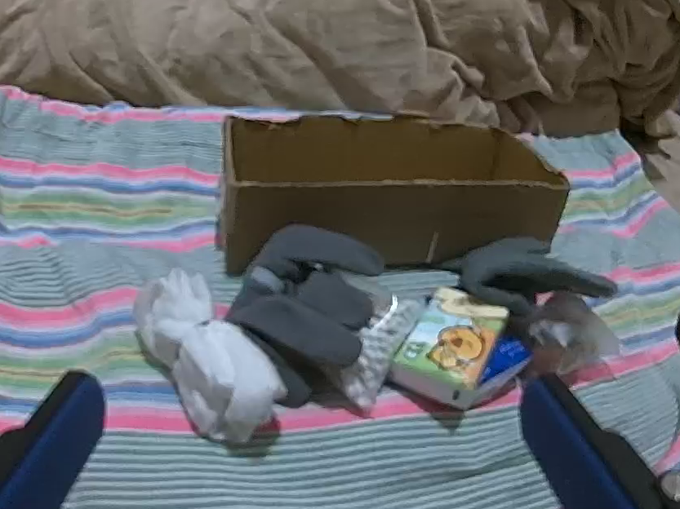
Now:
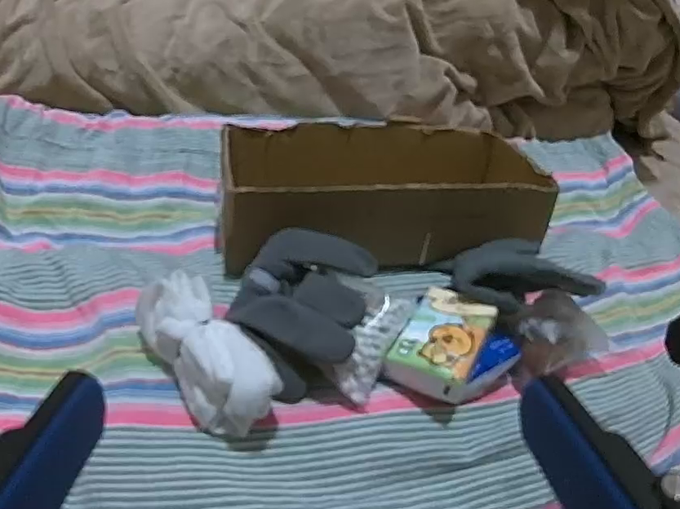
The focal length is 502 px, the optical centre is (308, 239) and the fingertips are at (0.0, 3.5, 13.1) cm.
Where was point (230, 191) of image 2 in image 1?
[232, 185]
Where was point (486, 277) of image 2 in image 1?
[498, 278]
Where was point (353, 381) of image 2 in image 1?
[359, 385]
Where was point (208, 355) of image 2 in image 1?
[208, 358]
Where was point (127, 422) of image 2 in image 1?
[124, 427]
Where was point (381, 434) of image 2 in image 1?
[387, 440]
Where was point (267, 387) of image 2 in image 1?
[269, 392]
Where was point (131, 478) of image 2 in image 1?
[128, 485]
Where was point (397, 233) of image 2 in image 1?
[404, 231]
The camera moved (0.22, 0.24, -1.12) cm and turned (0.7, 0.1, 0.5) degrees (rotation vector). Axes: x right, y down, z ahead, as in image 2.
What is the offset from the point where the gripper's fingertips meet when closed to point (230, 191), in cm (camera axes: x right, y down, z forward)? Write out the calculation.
Same point in image 1: (232, 185)
Lens distortion: small
Corrected for the turn = (232, 185) rotated by (-0.7, -0.1, -0.5) degrees = (231, 192)
Disparity in x = 231 − 230 = 1 px, too small to triangulate
Estimated depth ≈ 31.1 cm
Right of the camera = (x − centre x) × depth ÷ focal length = (230 − 308) × 31.1 ÷ 502 = -4.8 cm
Down from the camera = (y − centre y) × depth ÷ focal length = (191 − 239) × 31.1 ÷ 502 = -3.0 cm
Offset = (right, down, depth) − fingertips = (-4.8, -3.0, 31.1) − (0.0, 3.5, 13.1) = (-4.8, -6.5, 18.0) cm
Would closing now pinch that exact spot? no
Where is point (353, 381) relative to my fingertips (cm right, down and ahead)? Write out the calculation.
Same point in image 1: (359, 385)
Lens distortion: too large to triangulate
Estimated depth ≈ 26.1 cm
Right of the camera ≈ 2.5 cm
Down from the camera ≈ 7.6 cm
Offset = (right, down, depth) − fingertips = (2.5, 7.6, 26.1) − (0.0, 3.5, 13.1) = (2.5, 4.1, 13.0) cm
Would closing now pinch that exact spot? no
